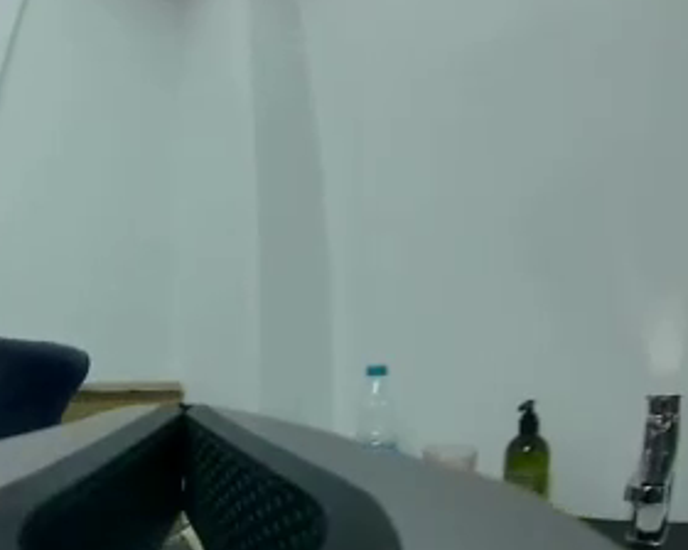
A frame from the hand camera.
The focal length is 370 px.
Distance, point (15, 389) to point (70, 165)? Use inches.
Around 31.4 inches.

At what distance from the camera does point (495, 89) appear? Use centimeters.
Around 61.4 centimeters.

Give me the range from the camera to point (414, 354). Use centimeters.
Around 67.5 centimeters.

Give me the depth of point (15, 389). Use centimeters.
Around 10.5 centimeters.

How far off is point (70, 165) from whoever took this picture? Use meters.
Around 0.660 meters.

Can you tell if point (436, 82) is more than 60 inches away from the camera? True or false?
False.

